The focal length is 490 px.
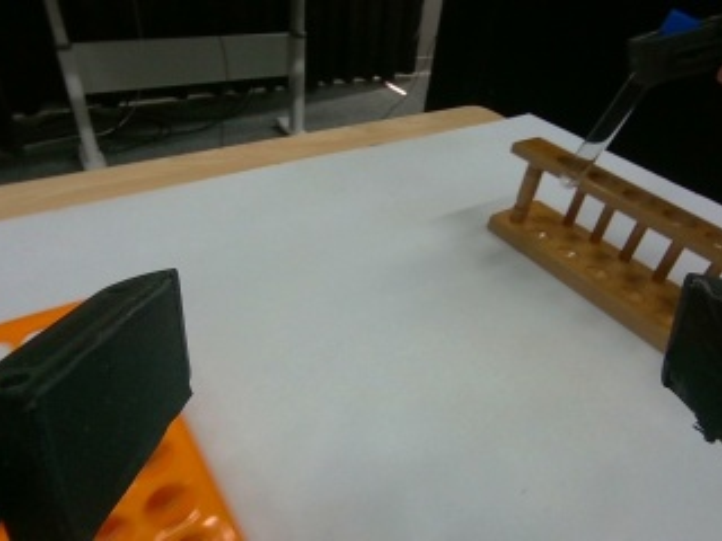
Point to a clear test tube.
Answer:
(599,129)

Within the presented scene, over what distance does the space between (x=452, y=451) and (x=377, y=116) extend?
7.099ft

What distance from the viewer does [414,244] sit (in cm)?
41.7

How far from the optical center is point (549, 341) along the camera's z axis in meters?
0.340

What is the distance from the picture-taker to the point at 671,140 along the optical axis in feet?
3.259

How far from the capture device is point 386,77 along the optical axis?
266.8 centimetres

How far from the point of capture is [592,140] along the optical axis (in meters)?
0.345

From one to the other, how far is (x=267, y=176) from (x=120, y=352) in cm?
43.1

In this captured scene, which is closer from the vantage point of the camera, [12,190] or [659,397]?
[659,397]

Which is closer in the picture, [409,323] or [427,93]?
[409,323]

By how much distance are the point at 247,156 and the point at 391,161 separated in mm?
163

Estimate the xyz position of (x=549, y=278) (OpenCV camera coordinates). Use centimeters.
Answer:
(15.5, 0.6, 39.8)

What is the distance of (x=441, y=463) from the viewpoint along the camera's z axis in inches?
10.23

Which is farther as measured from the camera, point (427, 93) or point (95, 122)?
point (95, 122)

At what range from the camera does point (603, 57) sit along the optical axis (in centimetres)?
107.1

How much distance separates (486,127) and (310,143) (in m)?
0.237

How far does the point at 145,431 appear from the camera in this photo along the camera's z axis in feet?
0.252

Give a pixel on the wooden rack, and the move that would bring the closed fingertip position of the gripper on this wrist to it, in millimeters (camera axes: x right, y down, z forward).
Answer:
(632, 242), offset (207, -31, 276)

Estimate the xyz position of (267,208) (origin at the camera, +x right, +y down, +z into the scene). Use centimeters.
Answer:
(-8.3, -5.5, 43.9)
